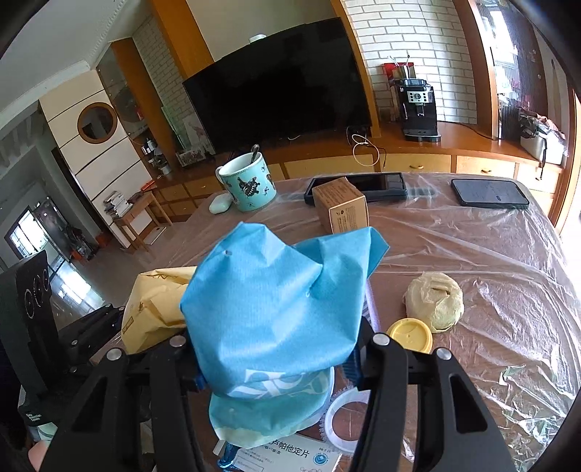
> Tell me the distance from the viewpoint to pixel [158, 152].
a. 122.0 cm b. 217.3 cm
b. 217.3 cm
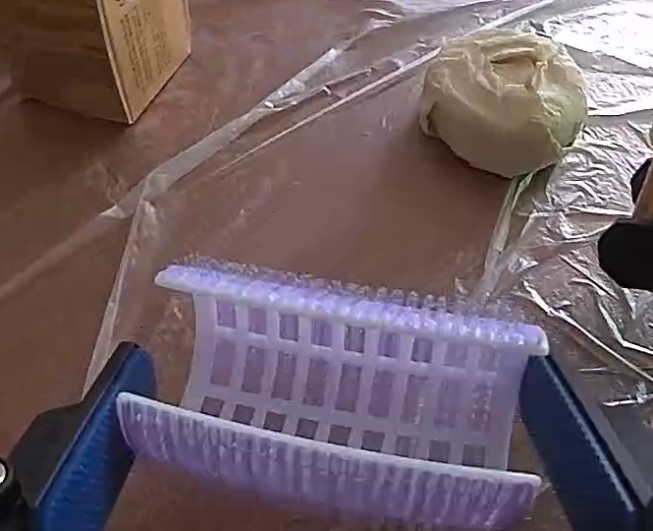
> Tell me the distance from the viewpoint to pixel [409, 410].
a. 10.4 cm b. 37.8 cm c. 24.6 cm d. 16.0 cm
a. 10.4 cm
